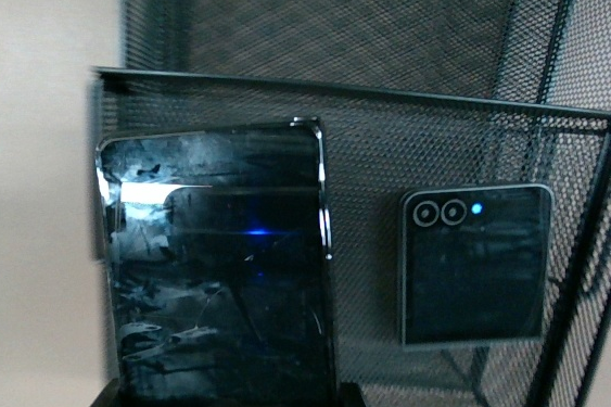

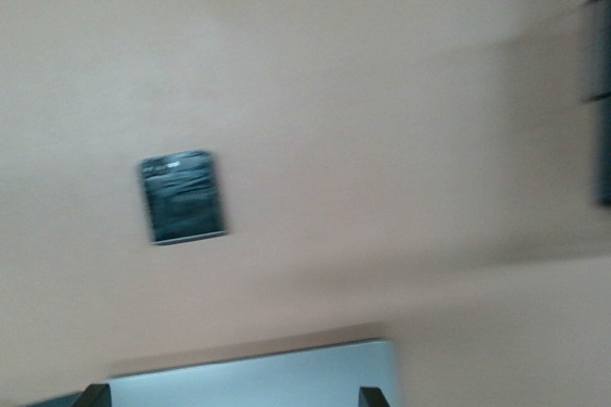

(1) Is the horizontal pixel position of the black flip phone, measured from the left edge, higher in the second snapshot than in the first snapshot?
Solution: No.
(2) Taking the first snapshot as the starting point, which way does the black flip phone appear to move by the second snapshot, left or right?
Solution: Left.
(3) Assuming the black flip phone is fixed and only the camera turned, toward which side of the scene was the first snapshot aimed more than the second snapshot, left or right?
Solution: Left.
